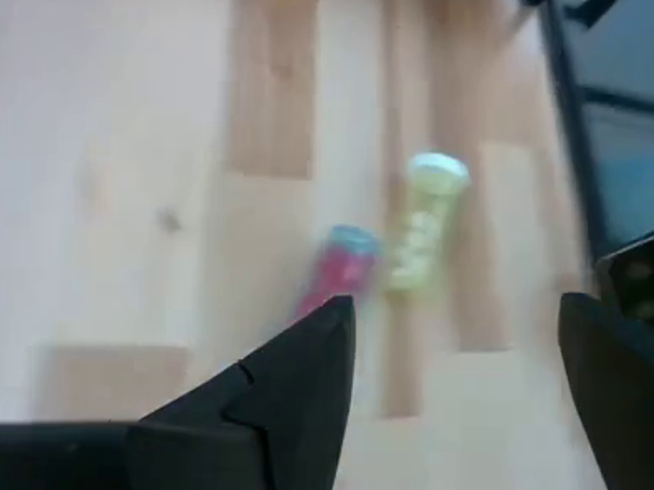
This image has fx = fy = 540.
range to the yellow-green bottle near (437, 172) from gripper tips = 134 millimetres
